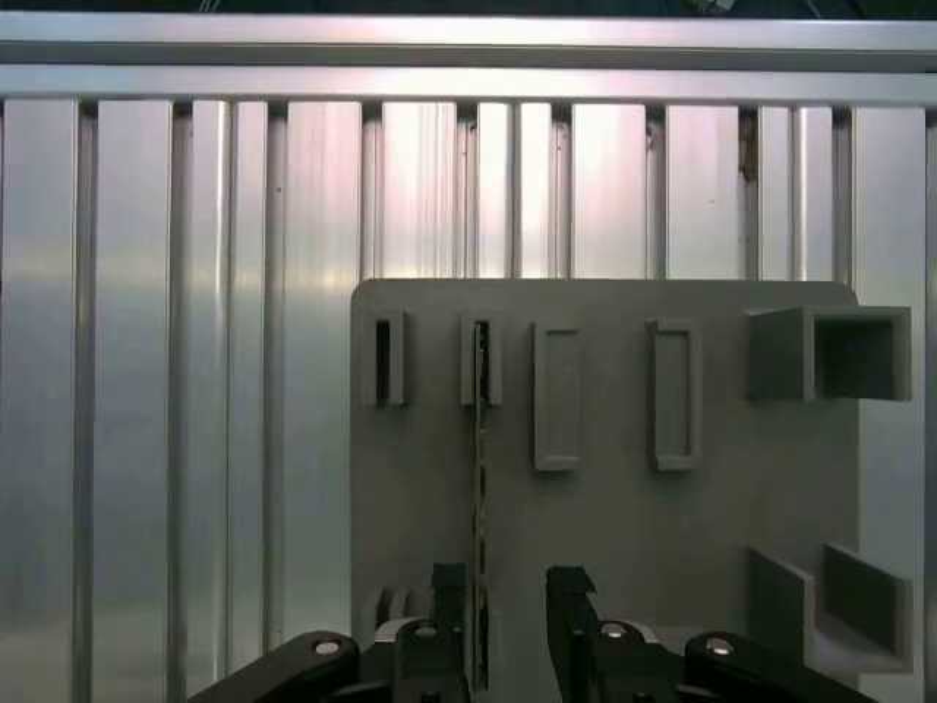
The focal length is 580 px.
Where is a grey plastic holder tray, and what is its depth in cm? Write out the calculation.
Pixel: (665, 460)
Opposite edges: (352, 490), (857, 490)
Size in the image = 857 − 352 = 505 px
True size ≈ 20.5 cm
Depth = focal length × true size / size in the image = 580 × 20.5 / 505 = 23.5 cm
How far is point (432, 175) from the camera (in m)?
0.242
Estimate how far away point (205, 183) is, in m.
0.242
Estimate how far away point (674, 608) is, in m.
0.233
